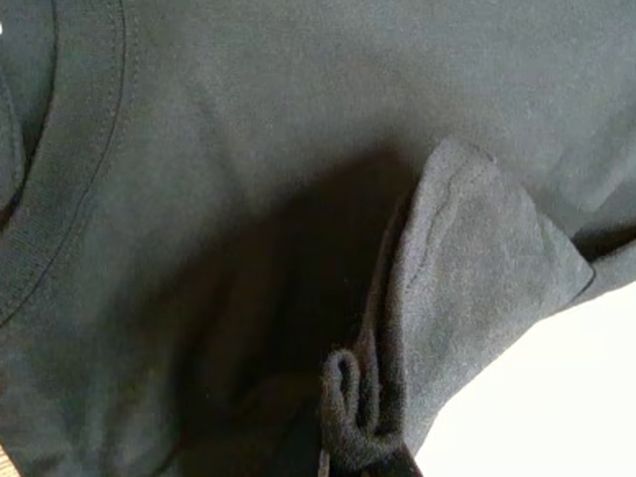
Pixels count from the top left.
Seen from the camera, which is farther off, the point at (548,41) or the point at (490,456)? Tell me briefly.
It's the point at (490,456).
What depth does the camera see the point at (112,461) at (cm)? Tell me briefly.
That's 21.2cm.
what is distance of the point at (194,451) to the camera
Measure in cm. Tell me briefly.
It's about 22.3cm away.
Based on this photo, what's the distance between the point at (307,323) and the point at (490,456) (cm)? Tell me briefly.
approx 14.9cm
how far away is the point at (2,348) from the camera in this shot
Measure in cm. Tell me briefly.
It's roughly 18.0cm from the lens.
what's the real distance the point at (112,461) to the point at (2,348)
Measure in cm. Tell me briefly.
About 6.5cm.
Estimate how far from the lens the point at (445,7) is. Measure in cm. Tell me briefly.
I'd estimate 20.4cm.
